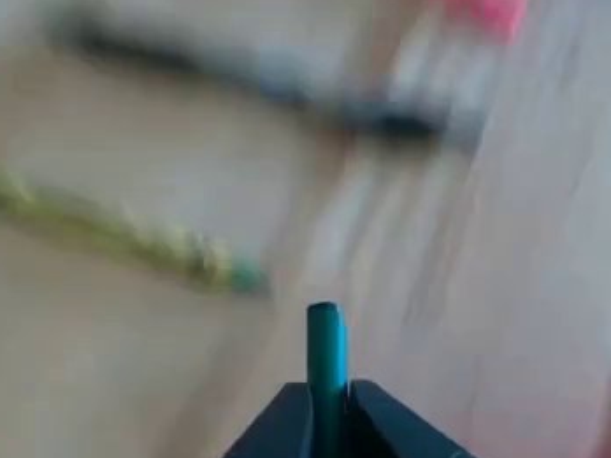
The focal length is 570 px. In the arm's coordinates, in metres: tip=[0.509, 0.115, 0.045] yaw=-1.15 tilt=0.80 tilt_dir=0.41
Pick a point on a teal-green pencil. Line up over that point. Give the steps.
Teal-green pencil: pixel (325, 402)
Where the gripper would land: (324, 407)
Offset right in the image ~ -0.001 m
Offset up in the image ~ -0.003 m
Image right, in the arm's axes = (cos(yaw), sin(yaw)) = (cos(-1.15), sin(-1.15)) = (0.408, -0.913)
Image up, in the arm's axes = (-sin(yaw), cos(yaw)) = (0.913, 0.408)
Move = offset right * image right + offset up * image up = -0.001 * (0.408, -0.913) + (-0.003) * (0.913, 0.408) = (-0.003, 0.000) m
Goal = tip + move = (0.509, 0.115) + (-0.003, 0.000) = (0.506, 0.115) m
Distance to move = sqrt((-0.003)**2 + 0.000**2) = 0.003 m
Lined up to begin with (within 0.02 m)? 0.003 < 0.02, so yes
